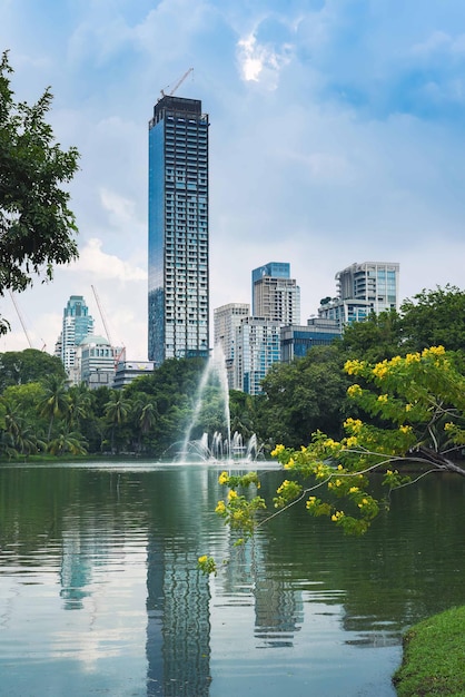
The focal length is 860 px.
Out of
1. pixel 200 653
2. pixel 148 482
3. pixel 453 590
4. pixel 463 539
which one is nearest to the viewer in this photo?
pixel 200 653

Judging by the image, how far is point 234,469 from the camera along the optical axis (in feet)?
202

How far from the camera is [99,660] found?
1100 cm

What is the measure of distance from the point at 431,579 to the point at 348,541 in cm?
532

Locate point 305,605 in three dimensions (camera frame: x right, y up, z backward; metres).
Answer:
(1.19, -4.18, -14.04)

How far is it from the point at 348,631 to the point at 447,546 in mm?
9103

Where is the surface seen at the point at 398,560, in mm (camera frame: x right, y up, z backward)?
(3564, -4541, -18469)

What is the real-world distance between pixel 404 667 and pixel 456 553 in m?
9.74

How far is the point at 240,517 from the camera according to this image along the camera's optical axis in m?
9.14

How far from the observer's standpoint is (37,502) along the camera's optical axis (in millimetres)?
35500

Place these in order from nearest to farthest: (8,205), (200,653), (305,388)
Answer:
1. (8,205)
2. (200,653)
3. (305,388)

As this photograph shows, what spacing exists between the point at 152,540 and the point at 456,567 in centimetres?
830

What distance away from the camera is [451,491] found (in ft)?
130

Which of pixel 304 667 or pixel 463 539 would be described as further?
pixel 463 539

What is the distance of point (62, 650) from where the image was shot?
451 inches

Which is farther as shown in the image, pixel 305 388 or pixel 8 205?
pixel 305 388

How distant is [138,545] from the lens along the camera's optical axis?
2152 cm

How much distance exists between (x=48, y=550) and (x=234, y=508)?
12580mm

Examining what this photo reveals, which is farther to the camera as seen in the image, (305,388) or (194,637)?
(305,388)

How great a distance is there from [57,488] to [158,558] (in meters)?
27.4

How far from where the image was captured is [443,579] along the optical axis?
16.1 m

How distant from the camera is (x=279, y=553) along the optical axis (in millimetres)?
19688

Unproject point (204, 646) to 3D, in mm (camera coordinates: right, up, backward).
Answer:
(-384, -4030, -11672)
